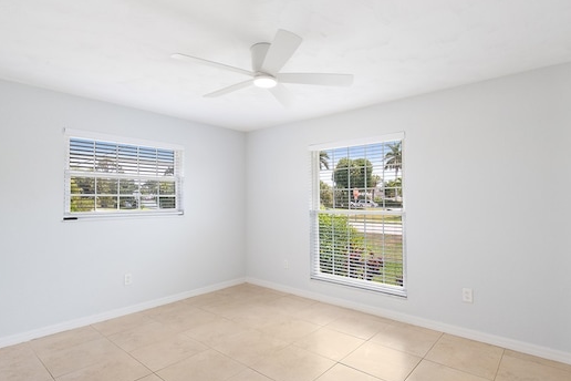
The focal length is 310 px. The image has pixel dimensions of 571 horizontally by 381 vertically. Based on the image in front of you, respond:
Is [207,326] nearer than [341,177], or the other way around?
[207,326]

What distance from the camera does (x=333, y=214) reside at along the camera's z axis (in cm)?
406

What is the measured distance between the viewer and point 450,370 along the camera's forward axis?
2.30m

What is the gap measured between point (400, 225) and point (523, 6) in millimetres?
2225

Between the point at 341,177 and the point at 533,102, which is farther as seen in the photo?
the point at 341,177

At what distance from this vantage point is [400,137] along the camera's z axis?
11.0ft

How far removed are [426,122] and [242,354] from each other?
9.26 feet

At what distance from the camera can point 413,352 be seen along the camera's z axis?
102 inches

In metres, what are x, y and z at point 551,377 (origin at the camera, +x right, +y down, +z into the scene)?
(1.95, 1.36, 2.15)

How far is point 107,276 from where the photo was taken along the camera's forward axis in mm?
3569

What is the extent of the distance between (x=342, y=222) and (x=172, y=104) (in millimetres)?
2469

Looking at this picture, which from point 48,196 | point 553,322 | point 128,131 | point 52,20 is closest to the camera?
point 52,20

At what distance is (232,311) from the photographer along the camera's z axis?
3.69 m

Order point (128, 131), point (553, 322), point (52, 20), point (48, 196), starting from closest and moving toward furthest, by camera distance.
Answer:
point (52, 20)
point (553, 322)
point (48, 196)
point (128, 131)

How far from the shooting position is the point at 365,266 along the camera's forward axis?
3713 mm

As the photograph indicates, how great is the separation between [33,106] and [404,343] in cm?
411

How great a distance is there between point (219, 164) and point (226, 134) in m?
0.48

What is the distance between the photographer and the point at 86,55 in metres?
2.48

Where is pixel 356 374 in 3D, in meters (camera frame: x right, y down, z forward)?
(0.54, 1.38, 2.29)

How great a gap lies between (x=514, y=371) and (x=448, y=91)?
2468mm

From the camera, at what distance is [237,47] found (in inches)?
89.7

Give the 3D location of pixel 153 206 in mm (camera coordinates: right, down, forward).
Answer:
(-1656, 206, 4046)

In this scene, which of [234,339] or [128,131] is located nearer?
[234,339]
